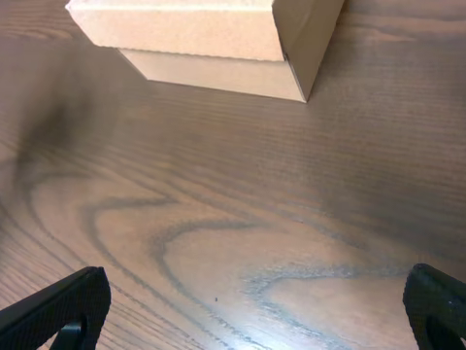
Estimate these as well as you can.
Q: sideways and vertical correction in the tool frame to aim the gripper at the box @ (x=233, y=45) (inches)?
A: left by 0.6 inches, up by 2.4 inches
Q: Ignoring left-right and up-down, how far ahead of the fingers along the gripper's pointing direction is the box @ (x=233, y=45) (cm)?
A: around 16.1 centimeters
